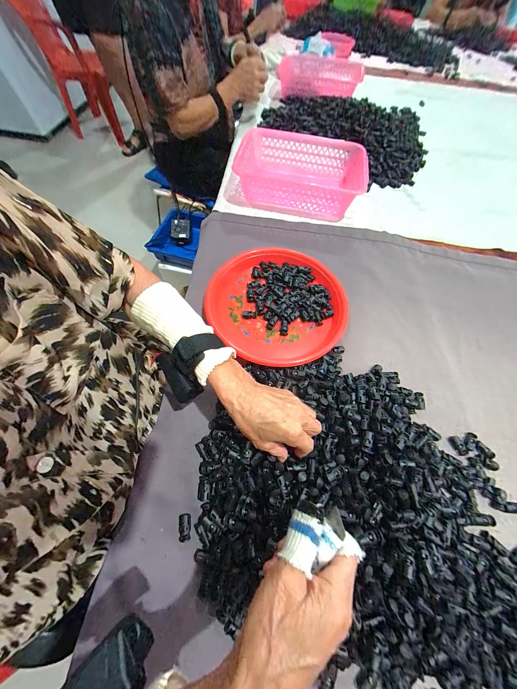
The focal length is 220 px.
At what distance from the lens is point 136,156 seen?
1516mm

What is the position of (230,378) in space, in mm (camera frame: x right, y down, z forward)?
(-32, 39, 258)

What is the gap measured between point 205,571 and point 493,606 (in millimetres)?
329

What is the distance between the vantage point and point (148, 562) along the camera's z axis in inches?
10.63

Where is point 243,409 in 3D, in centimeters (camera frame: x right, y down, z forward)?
(-1.6, 7.2, 24.8)

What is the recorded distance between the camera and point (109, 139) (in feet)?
5.014

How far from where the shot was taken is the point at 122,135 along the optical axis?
150.9cm

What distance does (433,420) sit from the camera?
0.361m

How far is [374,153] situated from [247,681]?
96.2cm

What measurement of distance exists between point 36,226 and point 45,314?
74 mm

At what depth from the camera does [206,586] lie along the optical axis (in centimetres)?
26.0

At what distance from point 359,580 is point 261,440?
192 millimetres

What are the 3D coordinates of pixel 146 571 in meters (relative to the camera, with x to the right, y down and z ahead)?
(-0.132, 0.267, 0.265)

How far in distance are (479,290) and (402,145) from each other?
50.9cm

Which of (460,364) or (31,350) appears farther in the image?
(460,364)

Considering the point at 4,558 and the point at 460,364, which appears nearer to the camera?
the point at 4,558

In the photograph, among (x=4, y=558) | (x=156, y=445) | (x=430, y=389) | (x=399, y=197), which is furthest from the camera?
(x=399, y=197)

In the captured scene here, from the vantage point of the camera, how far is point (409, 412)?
1.187ft

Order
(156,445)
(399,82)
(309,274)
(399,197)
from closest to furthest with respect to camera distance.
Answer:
(156,445) < (309,274) < (399,197) < (399,82)

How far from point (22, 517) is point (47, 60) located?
91.48 inches

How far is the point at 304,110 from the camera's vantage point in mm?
779

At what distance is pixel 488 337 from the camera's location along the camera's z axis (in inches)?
18.05
